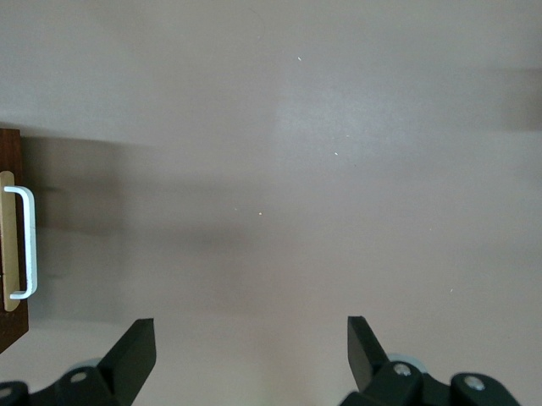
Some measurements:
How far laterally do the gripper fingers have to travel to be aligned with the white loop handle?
33 cm left.

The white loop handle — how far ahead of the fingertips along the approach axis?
30 cm.

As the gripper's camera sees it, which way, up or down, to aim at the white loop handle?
Up.

